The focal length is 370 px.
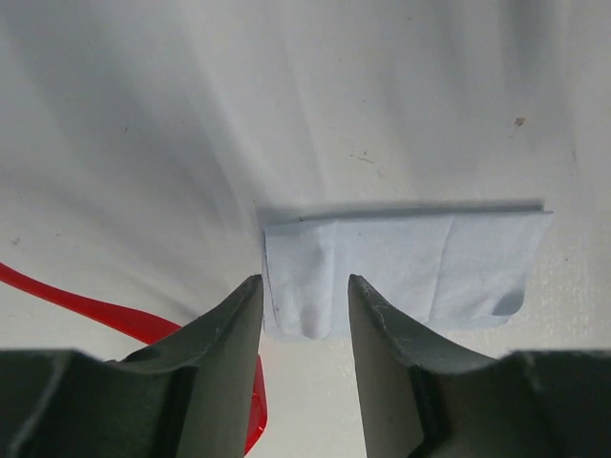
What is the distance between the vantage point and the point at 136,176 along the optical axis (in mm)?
143

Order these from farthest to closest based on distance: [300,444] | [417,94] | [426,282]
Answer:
1. [300,444]
2. [426,282]
3. [417,94]

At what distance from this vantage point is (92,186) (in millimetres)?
142

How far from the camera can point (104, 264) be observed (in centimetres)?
15.6

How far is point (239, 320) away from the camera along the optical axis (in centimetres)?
9.8

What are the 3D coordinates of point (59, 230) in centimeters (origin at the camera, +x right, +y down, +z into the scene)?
(-9.9, -0.1, 14.7)

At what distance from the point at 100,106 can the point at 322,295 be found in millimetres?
121

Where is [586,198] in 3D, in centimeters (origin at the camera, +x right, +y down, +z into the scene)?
(13.8, -1.6, 18.3)

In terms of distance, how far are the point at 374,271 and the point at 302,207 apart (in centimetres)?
4.9

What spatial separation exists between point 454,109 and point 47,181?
0.163m

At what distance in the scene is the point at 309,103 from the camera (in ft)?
0.468

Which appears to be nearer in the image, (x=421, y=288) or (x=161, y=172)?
(x=161, y=172)

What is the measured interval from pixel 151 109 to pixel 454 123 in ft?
0.395

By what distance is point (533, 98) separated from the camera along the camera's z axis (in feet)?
0.515

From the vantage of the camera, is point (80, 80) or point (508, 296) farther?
point (508, 296)

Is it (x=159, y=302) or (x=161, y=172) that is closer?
(x=161, y=172)

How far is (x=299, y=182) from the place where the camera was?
0.509ft

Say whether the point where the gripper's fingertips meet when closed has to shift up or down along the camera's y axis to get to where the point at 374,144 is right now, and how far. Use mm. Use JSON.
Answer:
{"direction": "up", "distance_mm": 54}

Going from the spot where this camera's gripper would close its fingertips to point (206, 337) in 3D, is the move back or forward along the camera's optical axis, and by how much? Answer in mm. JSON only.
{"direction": "back", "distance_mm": 63}

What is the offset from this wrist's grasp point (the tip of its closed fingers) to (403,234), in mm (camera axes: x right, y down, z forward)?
(46, -17, 24)

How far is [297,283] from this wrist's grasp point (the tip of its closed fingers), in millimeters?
27

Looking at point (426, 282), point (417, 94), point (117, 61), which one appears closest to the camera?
point (117, 61)

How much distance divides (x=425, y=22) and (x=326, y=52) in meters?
0.039

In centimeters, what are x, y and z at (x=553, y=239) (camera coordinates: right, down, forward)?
(12.6, 0.4, 19.0)

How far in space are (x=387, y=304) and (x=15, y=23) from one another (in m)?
0.146

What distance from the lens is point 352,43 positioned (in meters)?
0.136

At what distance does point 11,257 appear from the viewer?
0.487ft
